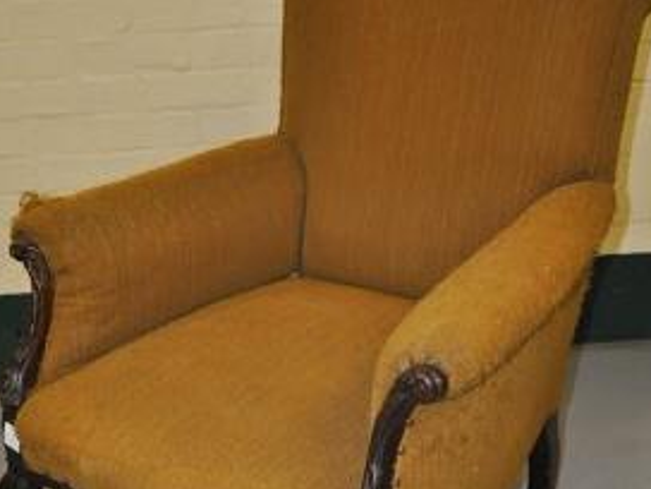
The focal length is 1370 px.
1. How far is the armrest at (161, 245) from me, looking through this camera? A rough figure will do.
2.0m.
